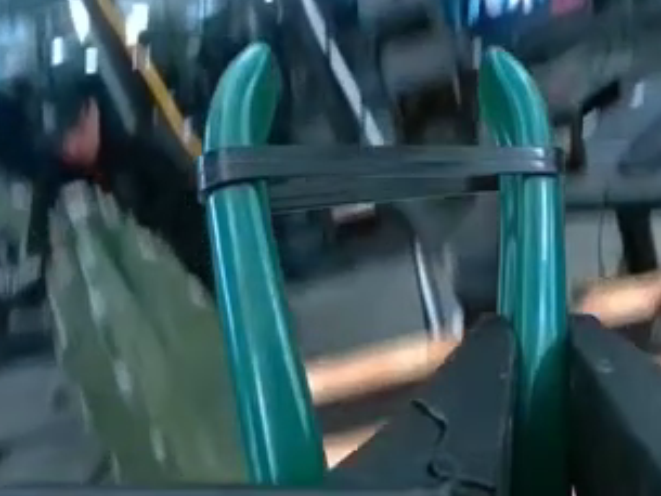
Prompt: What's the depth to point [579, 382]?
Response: 8.3 centimeters

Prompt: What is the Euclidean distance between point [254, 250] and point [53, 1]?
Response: 346.1 centimeters

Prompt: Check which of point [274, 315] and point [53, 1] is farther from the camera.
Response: point [53, 1]

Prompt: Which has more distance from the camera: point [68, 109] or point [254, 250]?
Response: point [68, 109]

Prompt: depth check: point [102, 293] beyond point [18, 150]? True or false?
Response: false

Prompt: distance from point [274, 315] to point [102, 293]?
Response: 20.0 centimeters

